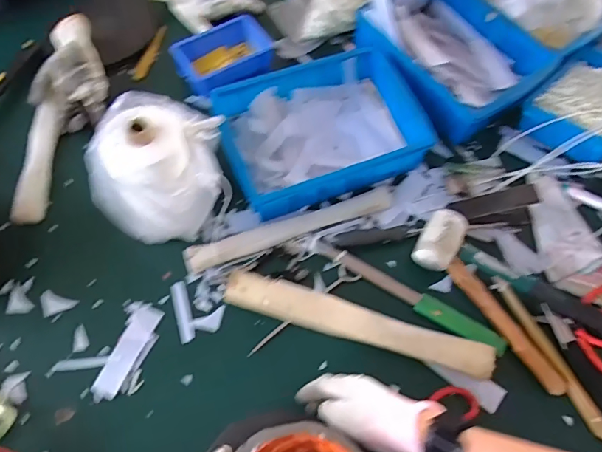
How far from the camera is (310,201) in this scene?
0.637m

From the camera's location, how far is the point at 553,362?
1.823 feet

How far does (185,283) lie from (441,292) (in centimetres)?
34.5

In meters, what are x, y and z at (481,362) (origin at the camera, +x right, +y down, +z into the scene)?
(0.215, 0.162, 0.540)

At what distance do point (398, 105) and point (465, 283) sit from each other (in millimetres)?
287

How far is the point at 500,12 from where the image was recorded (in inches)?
28.21

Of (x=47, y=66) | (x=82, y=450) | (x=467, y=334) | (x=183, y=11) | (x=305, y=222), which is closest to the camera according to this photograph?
(x=82, y=450)

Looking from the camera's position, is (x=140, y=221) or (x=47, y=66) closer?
(x=140, y=221)

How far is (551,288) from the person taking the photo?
23.35 inches

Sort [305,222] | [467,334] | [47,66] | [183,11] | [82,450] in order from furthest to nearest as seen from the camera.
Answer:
1. [183,11]
2. [47,66]
3. [305,222]
4. [467,334]
5. [82,450]

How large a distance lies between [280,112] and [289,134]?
3.6 centimetres

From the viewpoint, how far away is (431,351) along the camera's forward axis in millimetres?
550

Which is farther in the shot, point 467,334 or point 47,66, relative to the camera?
point 47,66

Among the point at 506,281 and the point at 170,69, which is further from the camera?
the point at 170,69

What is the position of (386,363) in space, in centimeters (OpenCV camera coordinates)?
(10.5, 16.9, 55.7)

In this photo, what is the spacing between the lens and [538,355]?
21.86 inches

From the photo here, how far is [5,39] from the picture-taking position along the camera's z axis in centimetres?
86.3

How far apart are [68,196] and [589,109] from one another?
805 mm

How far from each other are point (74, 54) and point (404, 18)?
529mm

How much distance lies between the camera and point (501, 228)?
657mm

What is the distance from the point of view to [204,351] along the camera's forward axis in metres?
0.569

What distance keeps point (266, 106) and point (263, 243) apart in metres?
0.207

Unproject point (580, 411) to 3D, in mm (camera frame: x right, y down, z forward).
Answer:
(334, 222, 542)
